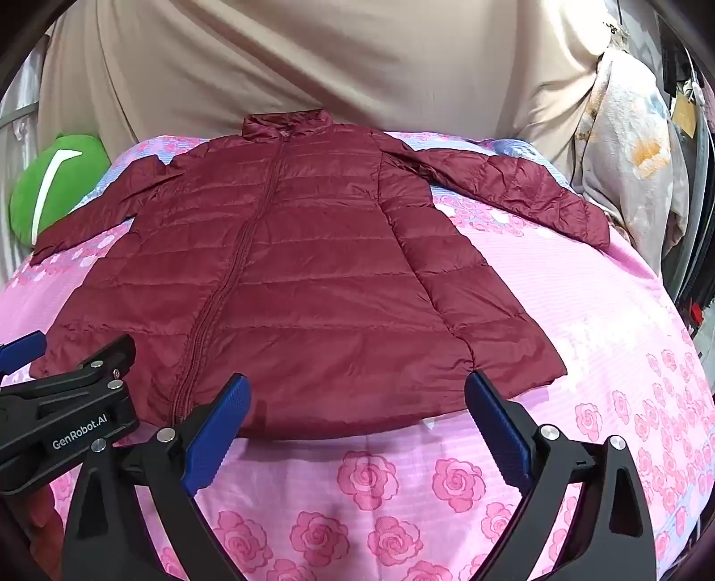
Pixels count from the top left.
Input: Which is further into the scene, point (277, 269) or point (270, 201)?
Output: Point (270, 201)
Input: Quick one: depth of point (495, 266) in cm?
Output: 30.4 centimetres
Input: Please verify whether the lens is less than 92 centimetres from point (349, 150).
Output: Yes
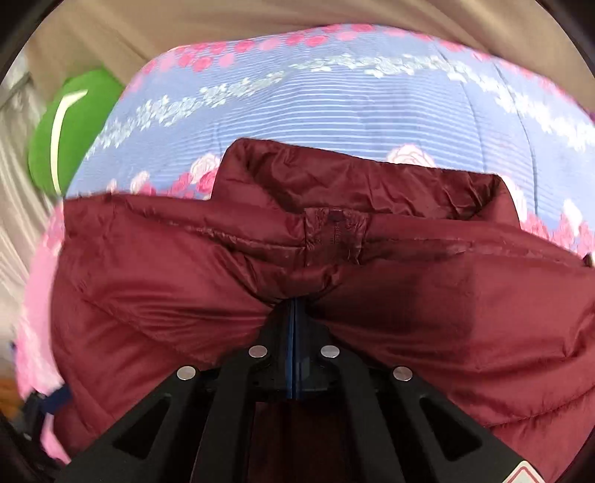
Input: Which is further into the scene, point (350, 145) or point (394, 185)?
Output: Point (350, 145)
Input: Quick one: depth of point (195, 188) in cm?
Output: 18.5 centimetres
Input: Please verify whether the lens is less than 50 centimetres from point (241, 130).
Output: Yes
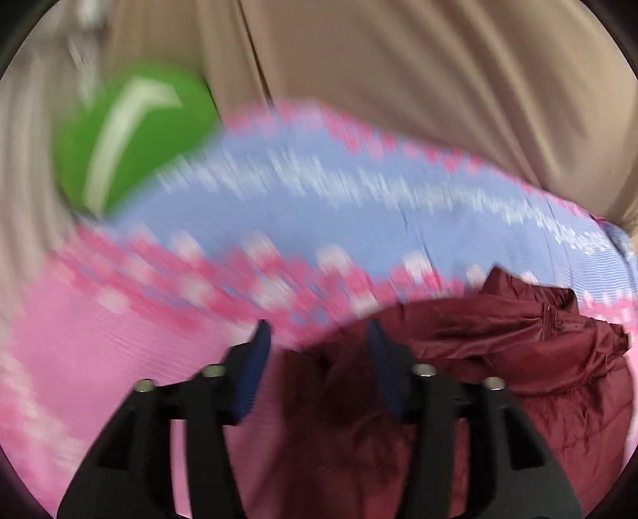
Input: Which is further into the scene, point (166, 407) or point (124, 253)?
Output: Point (124, 253)
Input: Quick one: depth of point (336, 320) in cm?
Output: 22.3 centimetres
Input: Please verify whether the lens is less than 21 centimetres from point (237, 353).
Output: Yes
